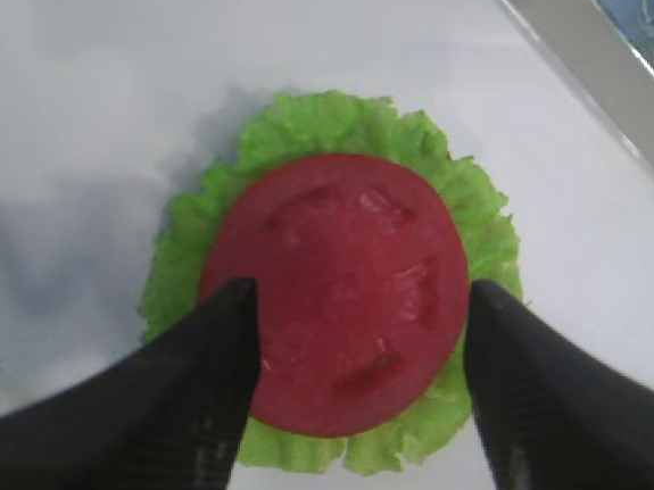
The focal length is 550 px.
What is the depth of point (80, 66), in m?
0.172
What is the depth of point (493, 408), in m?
0.103
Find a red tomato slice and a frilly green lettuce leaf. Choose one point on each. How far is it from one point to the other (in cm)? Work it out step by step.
Red tomato slice: at (349, 243), depth: about 16.1 cm
Frilly green lettuce leaf: at (297, 127), depth: about 16.5 cm
Difference in the image plane: about 3.8 cm
Depth difference = 16.5 - 16.1 = 0.4 cm
Total distance = sqrt(difference in the image plane^2 + depth difference^2) = sqrt(3.8^2 + 0.4^2) = 3.8 cm
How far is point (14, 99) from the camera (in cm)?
16.8
